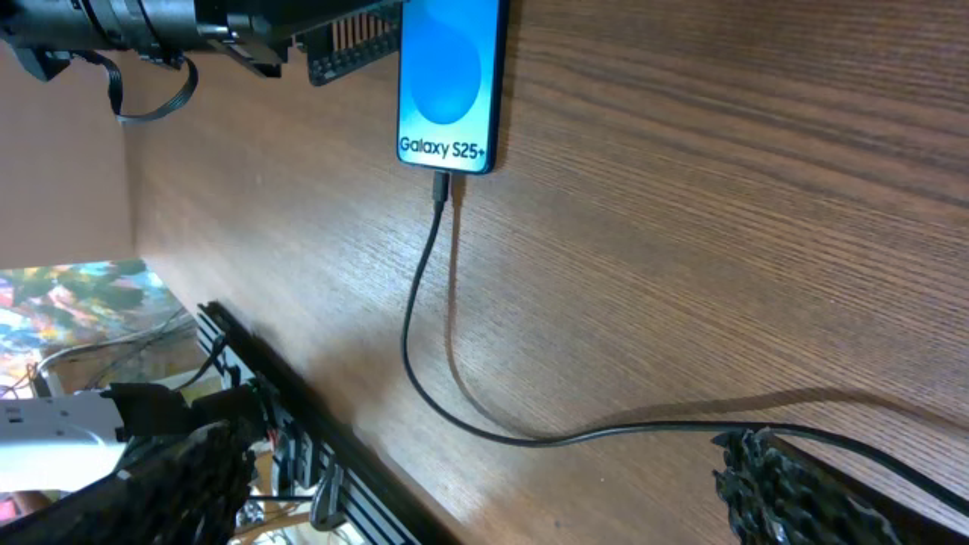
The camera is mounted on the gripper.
- how far left-right is the phone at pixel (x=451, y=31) relative to the hand
In centimetres, please.
= 1.8 to the left
- How far should I advance the hand so its fingertips are level with the phone? In centimetres, please. Just the number.
= 25.2
- In the eye-in-hand camera, how far vertically is the phone from the gripper's approach line? In centimetres, please.
= 8.1 up
